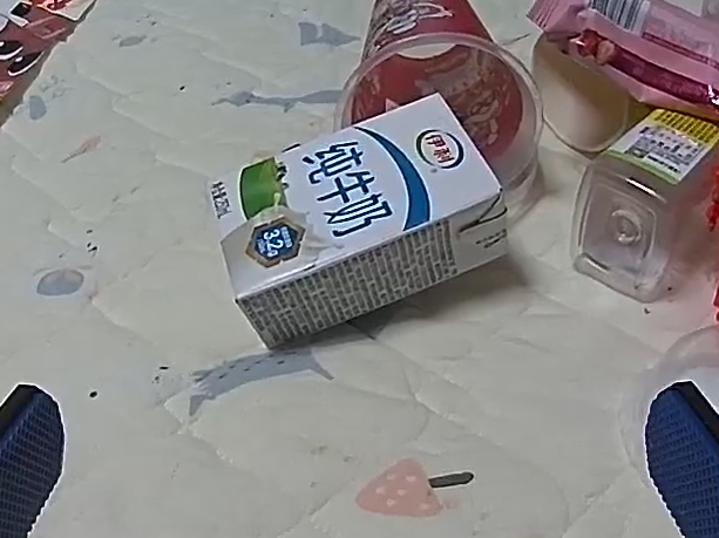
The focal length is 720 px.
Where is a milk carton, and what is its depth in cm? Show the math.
Location: (359, 218)
Edges: (228, 269), (488, 168)
Span in pixels = sqrt((488 - 228)^2 + (269 - 168)^2) = 279 px
True span ≈ 10.5 cm
Distance = focal length * true span / span in pixels = 720 * 10.5 / 279 = 27.1 cm
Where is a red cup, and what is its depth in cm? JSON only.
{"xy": [424, 43], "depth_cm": 29.3}
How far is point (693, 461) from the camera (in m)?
0.090
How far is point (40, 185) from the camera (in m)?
0.392
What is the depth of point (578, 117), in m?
0.375
